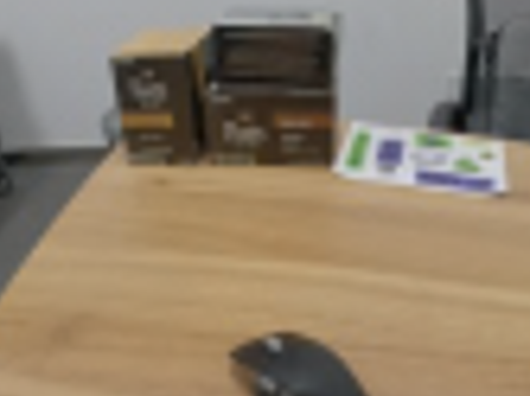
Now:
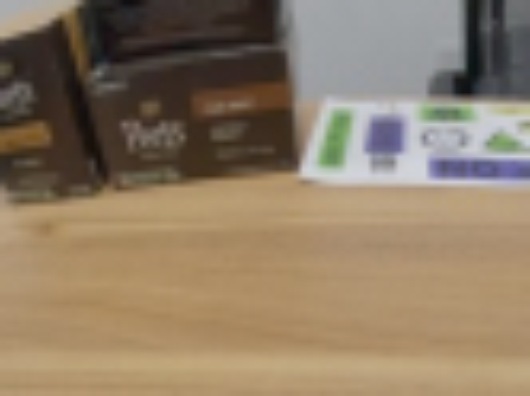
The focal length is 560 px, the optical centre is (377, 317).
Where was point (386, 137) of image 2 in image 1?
[390, 152]
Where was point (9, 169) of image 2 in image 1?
[136, 139]
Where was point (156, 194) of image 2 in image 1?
[240, 170]
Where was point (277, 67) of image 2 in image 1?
[327, 104]
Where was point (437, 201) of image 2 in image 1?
[416, 196]
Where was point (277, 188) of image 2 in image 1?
[318, 176]
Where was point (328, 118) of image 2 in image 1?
[354, 136]
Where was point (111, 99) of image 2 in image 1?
[220, 106]
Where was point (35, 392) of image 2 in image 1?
[166, 273]
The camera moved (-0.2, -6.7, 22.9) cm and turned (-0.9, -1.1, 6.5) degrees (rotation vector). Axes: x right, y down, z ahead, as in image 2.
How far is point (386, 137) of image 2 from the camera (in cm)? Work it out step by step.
Match in image 1: (390, 152)
Lens distortion: too large to triangulate
Estimated depth ≈ 43.1 cm
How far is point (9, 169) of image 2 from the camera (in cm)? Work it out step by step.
Match in image 1: (136, 139)
Lens distortion: too large to triangulate
Estimated depth ≈ 36.3 cm
